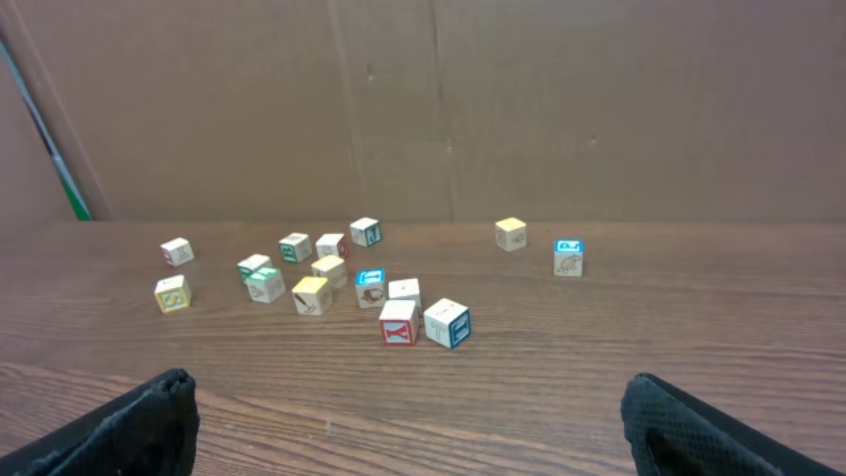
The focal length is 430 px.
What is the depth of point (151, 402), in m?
0.077
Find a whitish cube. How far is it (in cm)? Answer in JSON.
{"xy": [372, 292], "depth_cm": 45.7}
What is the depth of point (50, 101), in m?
0.855
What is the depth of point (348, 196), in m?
0.701
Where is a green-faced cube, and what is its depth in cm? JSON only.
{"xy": [295, 245], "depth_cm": 57.5}
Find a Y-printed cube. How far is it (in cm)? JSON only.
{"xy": [447, 315], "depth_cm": 38.5}
